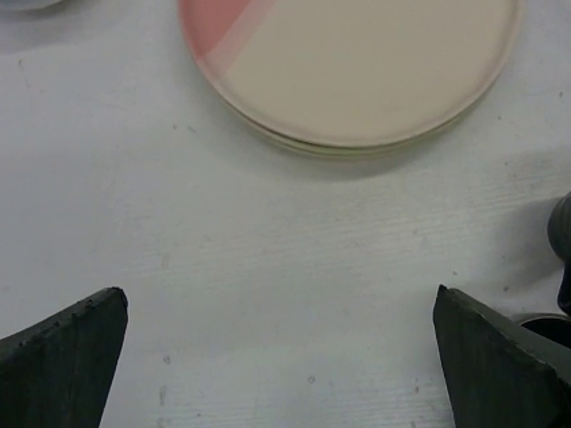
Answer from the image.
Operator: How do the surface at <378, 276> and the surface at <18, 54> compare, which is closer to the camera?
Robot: The surface at <378, 276>
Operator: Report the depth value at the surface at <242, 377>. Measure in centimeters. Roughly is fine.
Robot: Approximately 33 cm
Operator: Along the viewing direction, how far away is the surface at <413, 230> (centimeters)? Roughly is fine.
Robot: Approximately 33 cm
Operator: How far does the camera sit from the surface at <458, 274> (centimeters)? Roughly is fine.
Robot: Approximately 33 cm
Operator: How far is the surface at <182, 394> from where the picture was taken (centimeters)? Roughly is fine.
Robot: Approximately 33 cm
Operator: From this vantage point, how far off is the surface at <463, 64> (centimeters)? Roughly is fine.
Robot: Approximately 31 cm
